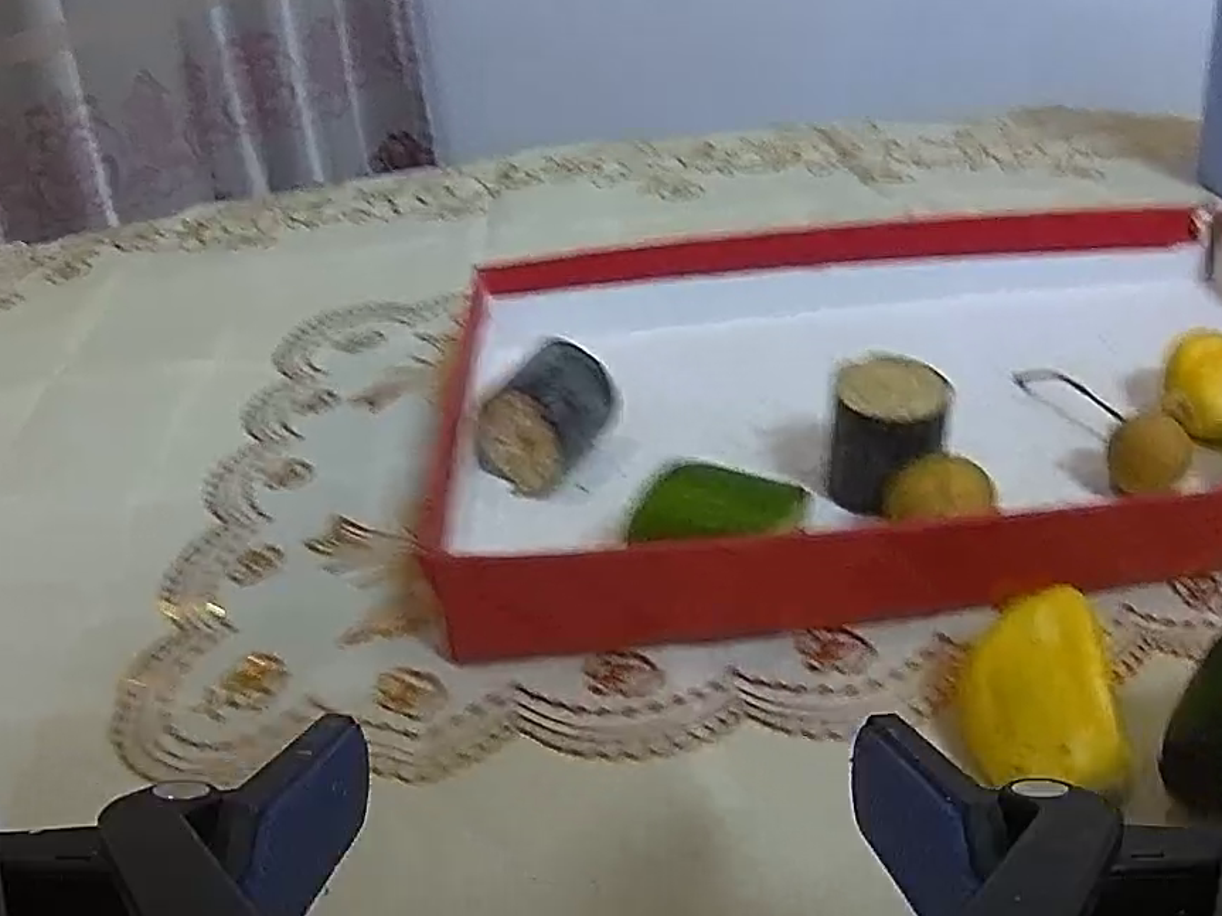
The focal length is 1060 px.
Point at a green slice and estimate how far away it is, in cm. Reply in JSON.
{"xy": [695, 500], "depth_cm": 25.8}
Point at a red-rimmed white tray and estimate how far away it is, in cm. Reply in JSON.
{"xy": [720, 340], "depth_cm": 39.9}
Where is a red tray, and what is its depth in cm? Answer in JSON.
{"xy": [609, 596], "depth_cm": 25.1}
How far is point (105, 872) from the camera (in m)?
0.084
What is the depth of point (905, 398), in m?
0.283
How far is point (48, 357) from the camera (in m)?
0.468
